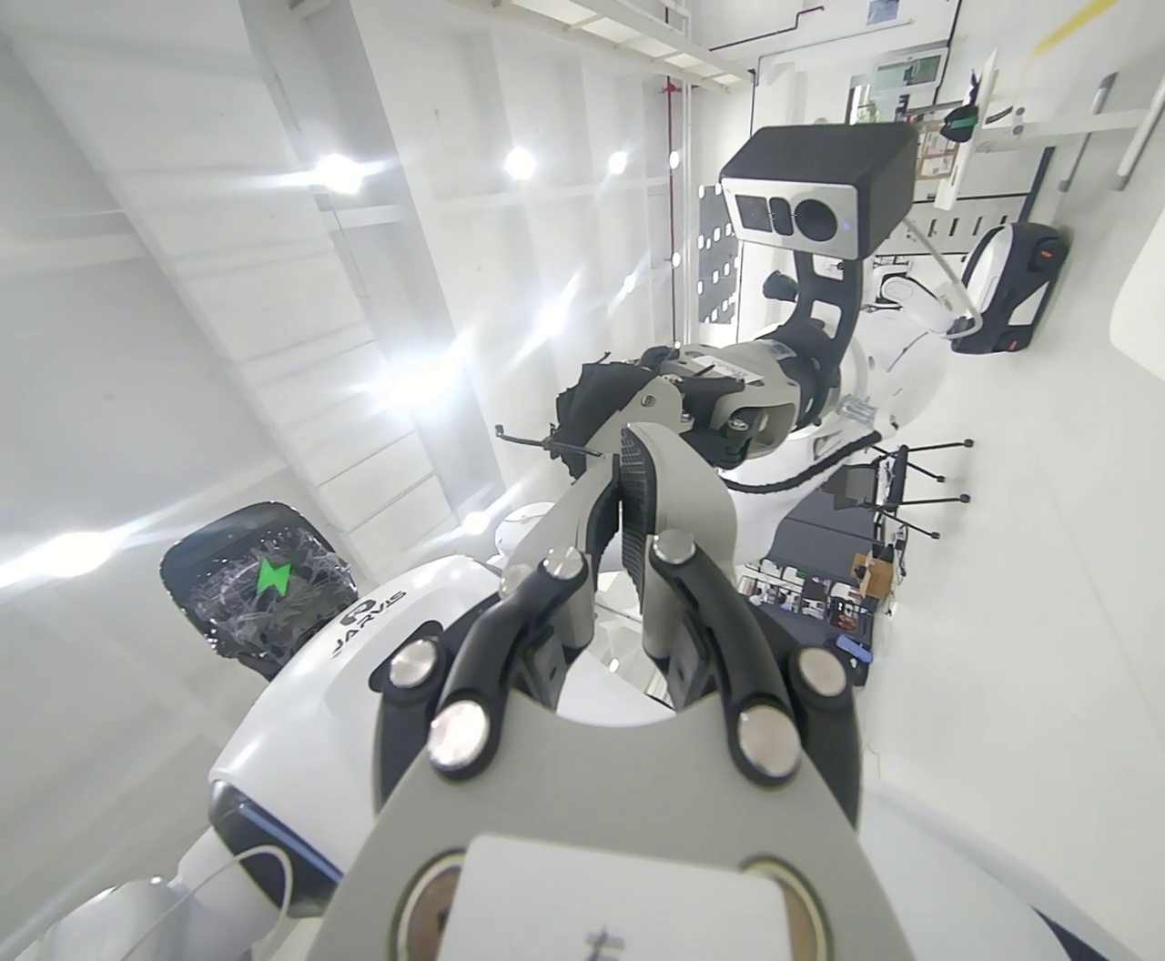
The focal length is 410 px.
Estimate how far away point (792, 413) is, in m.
0.199
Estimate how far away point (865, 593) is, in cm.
376.2
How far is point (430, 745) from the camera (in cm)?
5.6
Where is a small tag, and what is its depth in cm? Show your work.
Pixel: (528, 899)
Edges: (455, 897), (783, 897)
Size in the image = 783 − 455 = 328 px
True size ≈ 3.7 cm
Depth = focal length × true size / size in the image = 410 × 3.7 / 328 = 4.6 cm
